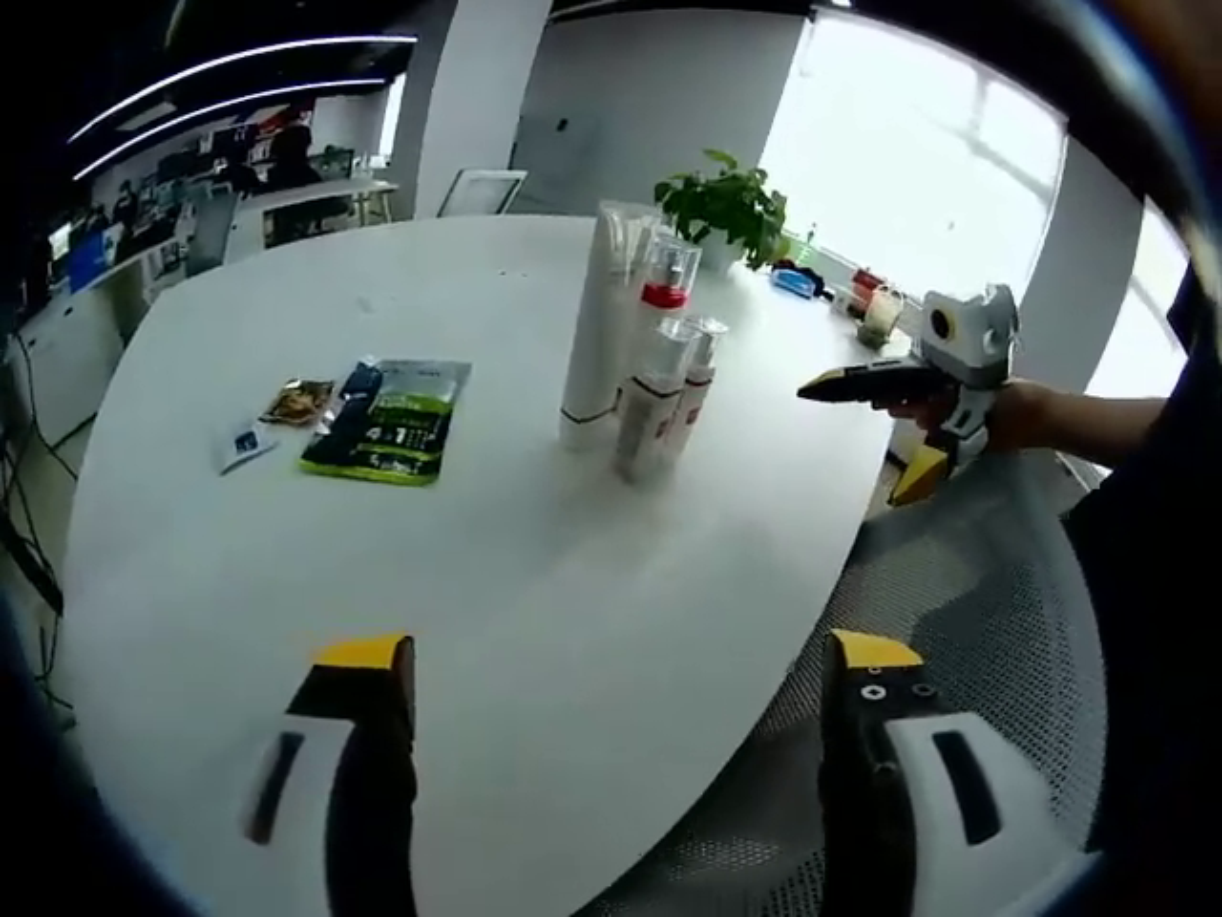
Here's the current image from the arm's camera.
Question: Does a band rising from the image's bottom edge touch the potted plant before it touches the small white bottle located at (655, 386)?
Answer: no

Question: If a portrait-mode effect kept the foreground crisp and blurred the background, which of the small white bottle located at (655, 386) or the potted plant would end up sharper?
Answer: the small white bottle

